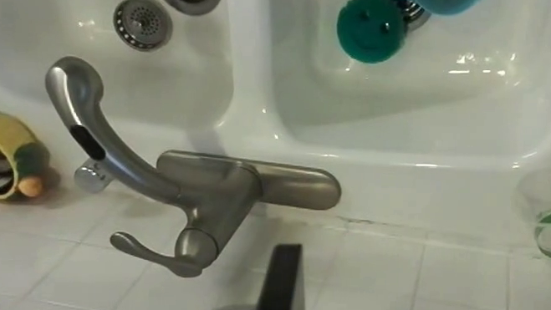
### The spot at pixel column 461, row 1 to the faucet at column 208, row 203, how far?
405 mm

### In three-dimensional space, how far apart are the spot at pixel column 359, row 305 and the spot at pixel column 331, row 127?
247 mm

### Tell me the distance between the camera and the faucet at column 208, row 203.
737 mm

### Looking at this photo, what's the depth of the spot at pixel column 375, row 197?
791 mm

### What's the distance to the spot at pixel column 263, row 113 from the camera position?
791 mm

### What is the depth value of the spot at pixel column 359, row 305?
695 mm

